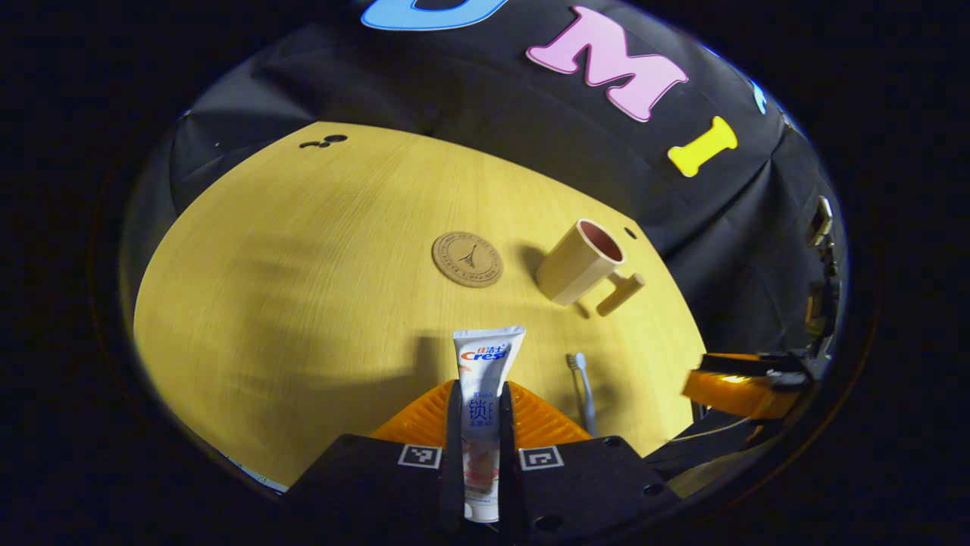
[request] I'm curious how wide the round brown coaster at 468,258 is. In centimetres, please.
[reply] Maybe 9.2 cm.
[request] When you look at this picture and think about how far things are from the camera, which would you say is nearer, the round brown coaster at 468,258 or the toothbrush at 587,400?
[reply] Looks like the toothbrush.
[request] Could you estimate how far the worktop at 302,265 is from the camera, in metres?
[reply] The worktop at 302,265 sits about 0.189 m away.
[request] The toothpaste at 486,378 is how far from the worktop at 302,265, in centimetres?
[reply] 20.6 cm
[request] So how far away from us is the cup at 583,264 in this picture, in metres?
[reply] 0.252 m from the camera.
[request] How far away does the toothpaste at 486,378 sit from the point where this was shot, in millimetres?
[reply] Its depth is about 129 mm.
